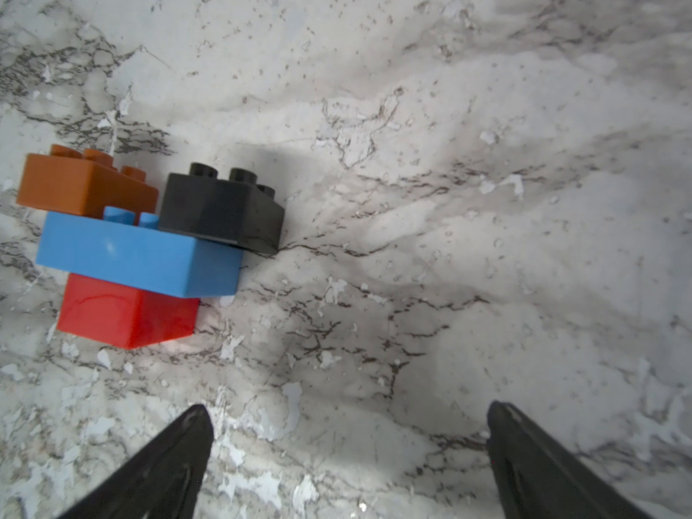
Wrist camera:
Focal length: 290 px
If the gripper and the orange brick at (71,182) were listed in the camera's left-to-right order, would the orange brick at (71,182) come first?
Answer:
yes
Counting everything to the gripper's left as seen by the camera, is the blue brick at (146,258) one of the things counted?
Answer:
yes
Swinging the camera right or left would put the blue brick at (146,258) closer to the centre of view. Which is it?
Answer:
left
